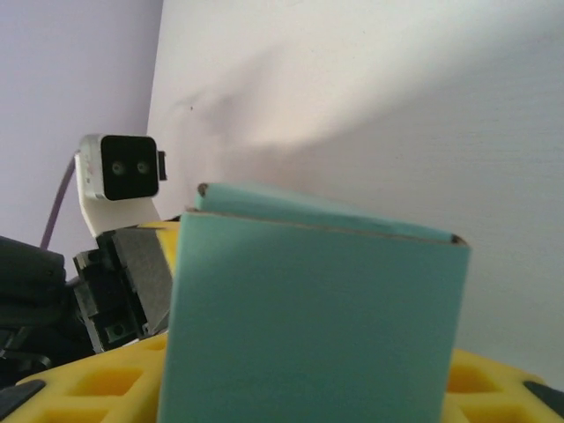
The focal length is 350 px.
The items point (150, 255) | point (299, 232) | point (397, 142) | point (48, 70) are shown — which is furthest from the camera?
point (48, 70)

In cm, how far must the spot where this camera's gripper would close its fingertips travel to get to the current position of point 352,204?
9.0

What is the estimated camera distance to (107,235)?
0.199 meters

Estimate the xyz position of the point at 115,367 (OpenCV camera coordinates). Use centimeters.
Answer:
(-3.4, 3.2, 7.0)

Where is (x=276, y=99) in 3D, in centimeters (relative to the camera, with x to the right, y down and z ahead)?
(-0.5, -7.7, 23.7)

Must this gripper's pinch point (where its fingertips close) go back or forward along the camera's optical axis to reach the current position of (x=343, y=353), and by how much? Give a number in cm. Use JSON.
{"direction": "back", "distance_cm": 4.1}

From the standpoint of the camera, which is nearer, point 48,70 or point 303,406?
point 303,406

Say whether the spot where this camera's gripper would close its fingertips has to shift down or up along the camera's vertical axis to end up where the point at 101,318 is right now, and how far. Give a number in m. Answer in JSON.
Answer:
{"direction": "down", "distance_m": 0.026}

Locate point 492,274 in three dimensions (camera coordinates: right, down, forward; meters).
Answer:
(0.069, 0.021, 0.112)

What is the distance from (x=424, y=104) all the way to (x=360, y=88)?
4.0 cm

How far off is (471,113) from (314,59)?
109mm

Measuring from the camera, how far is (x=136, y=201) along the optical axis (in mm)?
236

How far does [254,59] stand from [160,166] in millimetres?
111

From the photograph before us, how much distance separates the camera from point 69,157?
23.44 inches

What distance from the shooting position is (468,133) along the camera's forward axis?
0.401 ft

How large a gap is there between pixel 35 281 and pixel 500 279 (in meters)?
0.267

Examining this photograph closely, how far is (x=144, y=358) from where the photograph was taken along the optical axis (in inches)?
2.84

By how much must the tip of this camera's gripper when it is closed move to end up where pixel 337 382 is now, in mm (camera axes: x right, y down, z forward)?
(7, -9, -40)

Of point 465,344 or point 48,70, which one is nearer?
point 465,344

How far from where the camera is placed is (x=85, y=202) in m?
0.219

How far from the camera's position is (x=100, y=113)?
0.606m

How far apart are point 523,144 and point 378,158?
0.194ft

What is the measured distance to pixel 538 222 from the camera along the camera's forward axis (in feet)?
0.336

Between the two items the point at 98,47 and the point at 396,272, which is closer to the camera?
the point at 396,272

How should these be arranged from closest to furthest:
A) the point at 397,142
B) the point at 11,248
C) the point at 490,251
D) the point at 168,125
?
1. the point at 490,251
2. the point at 397,142
3. the point at 11,248
4. the point at 168,125

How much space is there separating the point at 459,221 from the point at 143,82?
64.8 centimetres

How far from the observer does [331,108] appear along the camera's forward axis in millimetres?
186
